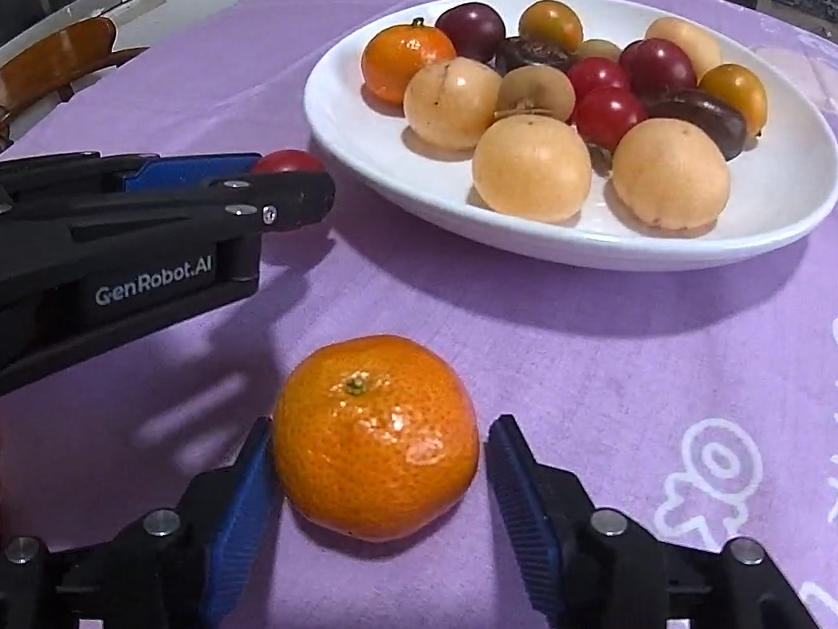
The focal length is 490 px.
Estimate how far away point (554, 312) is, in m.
0.153
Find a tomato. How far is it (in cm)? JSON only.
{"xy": [548, 21], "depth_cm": 22.9}
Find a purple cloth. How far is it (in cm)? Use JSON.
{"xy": [760, 400], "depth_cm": 11.8}
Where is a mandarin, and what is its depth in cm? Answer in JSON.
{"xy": [375, 443], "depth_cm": 9.6}
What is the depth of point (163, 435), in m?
0.143
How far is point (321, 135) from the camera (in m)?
0.171
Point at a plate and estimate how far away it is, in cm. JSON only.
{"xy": [787, 183], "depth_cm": 15.2}
